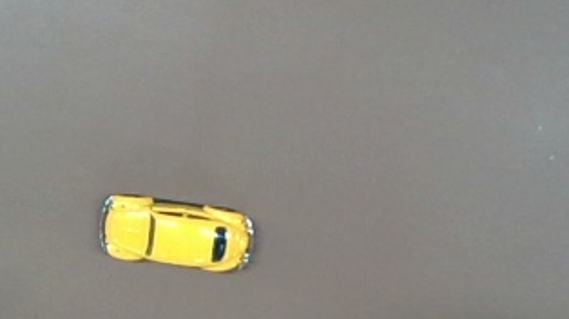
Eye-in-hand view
Prompt: Does the yellow beetle car stretch wider than 2.9 cm? Reply YES or NO.
Response: YES

